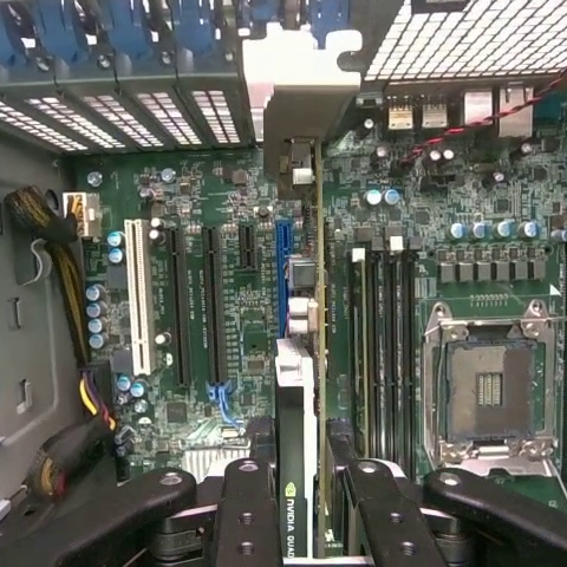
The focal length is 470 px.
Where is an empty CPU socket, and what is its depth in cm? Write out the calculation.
Location: (488, 383)
Edge pixels: (423, 386), (555, 386)
Size in the image = 555 - 423 = 132 px
True size ≈ 7.8 cm
Depth = focal length · true size / size in the image = 470 · 7.8 / 132 = 27.8 cm
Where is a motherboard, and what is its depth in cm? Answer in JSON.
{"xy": [217, 213], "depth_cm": 26.4}
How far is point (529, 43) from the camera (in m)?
0.19
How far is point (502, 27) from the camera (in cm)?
17.2
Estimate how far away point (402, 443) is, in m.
0.27
